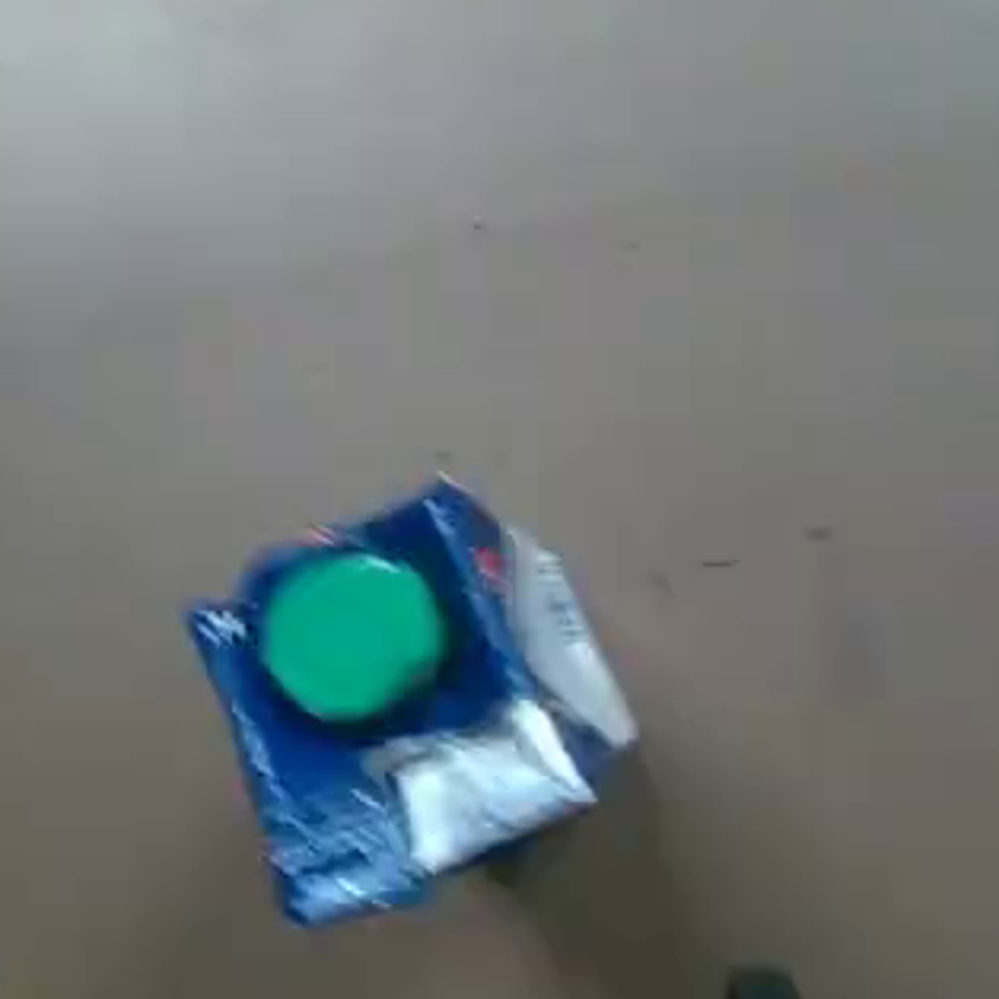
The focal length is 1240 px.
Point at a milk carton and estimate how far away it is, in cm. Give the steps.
Position in the image: (389, 691)
Edges: (341, 527), (476, 860)
Apparent size = sqrt((476 - 341)**2 + (860 - 527)**2) = 359 px
Real size ~ 7.2 cm
Distance = focal length * real size / apparent size = 1240 * 7.2 / 359 = 24.9 cm
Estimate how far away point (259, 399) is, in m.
0.452
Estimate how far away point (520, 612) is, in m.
0.269
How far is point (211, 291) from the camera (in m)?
0.459
